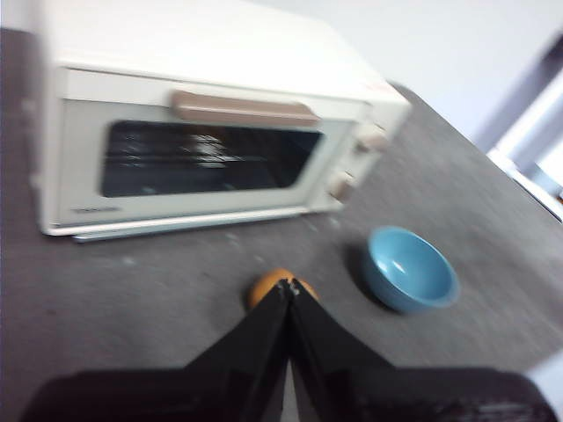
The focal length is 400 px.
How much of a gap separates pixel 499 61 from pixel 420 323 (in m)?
1.255

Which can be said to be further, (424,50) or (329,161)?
(424,50)

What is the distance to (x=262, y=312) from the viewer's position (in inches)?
4.09

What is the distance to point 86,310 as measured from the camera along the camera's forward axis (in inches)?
14.26

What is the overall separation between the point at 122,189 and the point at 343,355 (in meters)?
0.339

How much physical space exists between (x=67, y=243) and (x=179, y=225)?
0.359 ft

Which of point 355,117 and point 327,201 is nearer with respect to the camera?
point 355,117

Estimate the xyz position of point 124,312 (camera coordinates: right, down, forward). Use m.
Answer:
(-0.152, 0.094, 0.374)

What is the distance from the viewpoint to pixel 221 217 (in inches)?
18.45

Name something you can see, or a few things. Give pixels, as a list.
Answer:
- potato (267,285)

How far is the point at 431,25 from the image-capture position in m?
1.107

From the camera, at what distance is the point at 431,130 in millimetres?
1009

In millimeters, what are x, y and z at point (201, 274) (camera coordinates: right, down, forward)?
(-94, 69, 436)

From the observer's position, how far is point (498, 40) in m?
1.304

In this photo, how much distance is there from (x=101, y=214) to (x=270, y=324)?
33.6cm

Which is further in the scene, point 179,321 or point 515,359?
point 515,359

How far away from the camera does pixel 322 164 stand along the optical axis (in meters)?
0.487

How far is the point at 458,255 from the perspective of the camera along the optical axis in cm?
65.2
